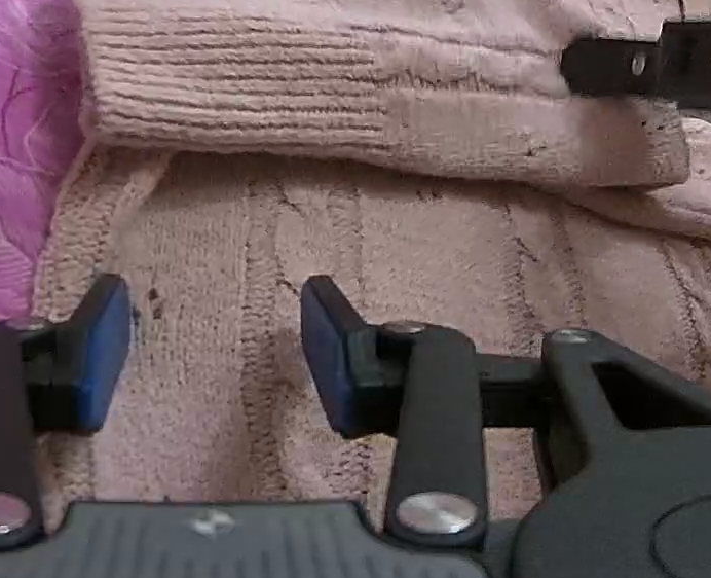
If I'm looking through this camera, how far away is the spot at pixel (537,218)?
A) 22.8cm
B) 13.1cm
A
How far away does the spot at pixel (239,111) sit from the point where this was shot?
A) 17.9cm
B) 9.2cm
A
Along the viewing direction, how far away is the spot at pixel (573,94)?
A) 7.6cm
B) 23.0cm
C) 13.2cm
D) 39.9cm
B
